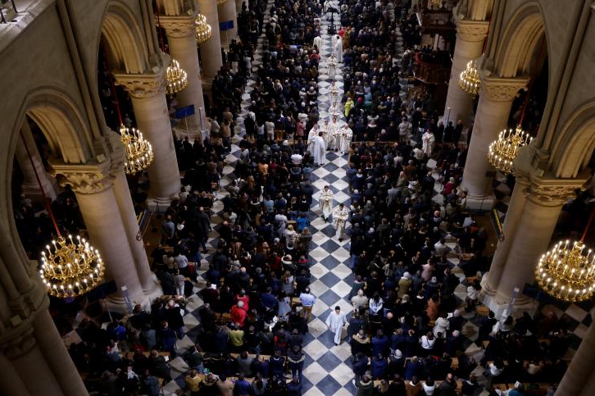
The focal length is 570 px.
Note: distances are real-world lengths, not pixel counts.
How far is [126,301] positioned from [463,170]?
1035cm

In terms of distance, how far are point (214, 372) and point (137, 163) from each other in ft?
15.5

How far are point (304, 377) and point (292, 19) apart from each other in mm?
18024

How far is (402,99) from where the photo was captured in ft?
71.9

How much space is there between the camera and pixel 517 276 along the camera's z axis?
41.9 feet

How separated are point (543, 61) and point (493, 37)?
25.9 feet

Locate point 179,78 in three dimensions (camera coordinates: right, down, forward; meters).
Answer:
(-3.16, -3.21, 15.32)

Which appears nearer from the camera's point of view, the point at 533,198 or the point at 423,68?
the point at 533,198

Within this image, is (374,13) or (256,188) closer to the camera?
(256,188)

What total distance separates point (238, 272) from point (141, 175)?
6074 mm

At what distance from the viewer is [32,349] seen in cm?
879

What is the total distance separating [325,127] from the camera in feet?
63.2

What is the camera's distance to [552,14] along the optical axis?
10.8 m

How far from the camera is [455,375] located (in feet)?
37.8

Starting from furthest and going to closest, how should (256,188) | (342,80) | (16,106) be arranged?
(342,80) → (256,188) → (16,106)

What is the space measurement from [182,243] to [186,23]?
674 cm

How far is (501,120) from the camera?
15.0 meters

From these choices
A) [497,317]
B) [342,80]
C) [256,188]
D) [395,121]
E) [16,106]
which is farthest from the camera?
[342,80]

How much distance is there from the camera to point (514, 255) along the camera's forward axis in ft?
41.3

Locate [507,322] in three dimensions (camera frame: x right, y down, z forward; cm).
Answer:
(462, 273, 1242)

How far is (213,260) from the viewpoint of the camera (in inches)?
537

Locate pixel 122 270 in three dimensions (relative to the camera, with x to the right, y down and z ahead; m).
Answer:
(-3.92, 1.61, 12.97)

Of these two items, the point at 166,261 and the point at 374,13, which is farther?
the point at 374,13
